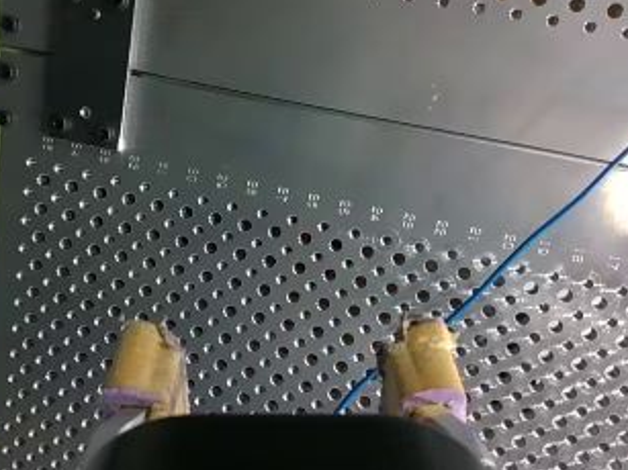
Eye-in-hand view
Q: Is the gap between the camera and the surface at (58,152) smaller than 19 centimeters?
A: no
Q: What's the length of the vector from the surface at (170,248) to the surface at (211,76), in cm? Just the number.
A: 11.3
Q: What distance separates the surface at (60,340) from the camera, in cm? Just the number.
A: 42.6
